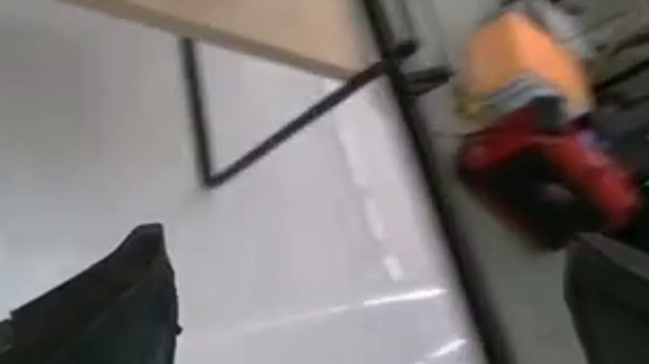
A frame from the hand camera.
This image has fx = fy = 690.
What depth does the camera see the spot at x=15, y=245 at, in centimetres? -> 35.0 centimetres
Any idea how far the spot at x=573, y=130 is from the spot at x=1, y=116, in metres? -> 1.865 metres
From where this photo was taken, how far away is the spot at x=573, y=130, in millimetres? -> 2000 millimetres
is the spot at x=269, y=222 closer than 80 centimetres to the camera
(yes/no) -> yes
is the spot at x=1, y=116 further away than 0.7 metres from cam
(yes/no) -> no
